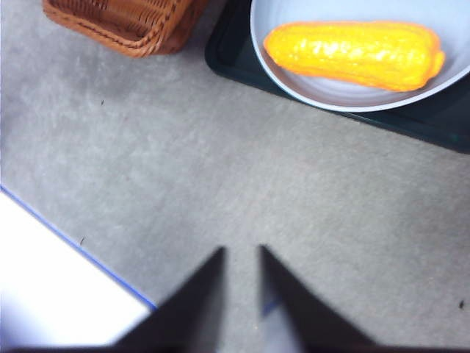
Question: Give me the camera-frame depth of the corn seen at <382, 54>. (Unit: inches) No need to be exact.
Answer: 9 in

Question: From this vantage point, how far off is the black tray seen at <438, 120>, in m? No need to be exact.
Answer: 0.25 m

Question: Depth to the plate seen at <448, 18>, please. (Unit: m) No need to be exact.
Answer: 0.25 m

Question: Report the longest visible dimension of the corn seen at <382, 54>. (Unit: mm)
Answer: 135 mm

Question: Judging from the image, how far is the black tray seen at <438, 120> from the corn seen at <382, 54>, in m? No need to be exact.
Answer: 0.07 m

